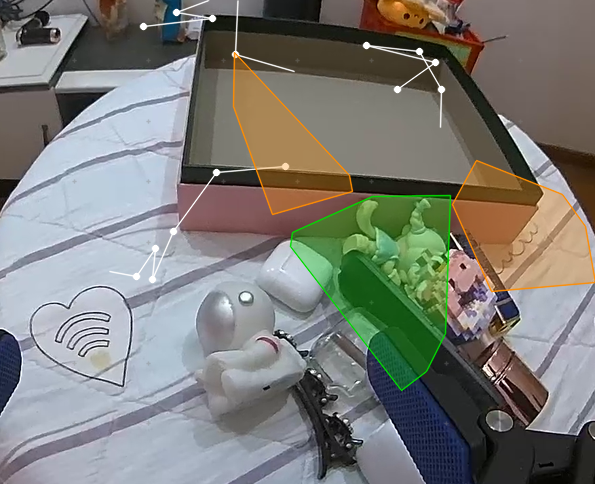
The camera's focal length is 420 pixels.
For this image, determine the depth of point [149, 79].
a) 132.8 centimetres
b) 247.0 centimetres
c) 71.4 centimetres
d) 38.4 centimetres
d

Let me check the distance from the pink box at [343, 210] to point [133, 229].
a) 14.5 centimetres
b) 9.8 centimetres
a

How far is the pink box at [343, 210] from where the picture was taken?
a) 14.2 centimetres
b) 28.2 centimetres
b

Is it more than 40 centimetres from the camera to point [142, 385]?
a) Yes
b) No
b

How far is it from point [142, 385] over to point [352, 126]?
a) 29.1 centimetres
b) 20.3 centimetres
a

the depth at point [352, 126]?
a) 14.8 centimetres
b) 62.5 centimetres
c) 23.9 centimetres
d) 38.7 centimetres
d

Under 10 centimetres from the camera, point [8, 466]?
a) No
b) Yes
a

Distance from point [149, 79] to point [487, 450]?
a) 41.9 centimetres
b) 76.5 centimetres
a

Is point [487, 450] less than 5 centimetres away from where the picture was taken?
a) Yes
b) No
b

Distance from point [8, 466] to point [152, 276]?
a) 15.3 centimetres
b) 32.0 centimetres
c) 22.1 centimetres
a

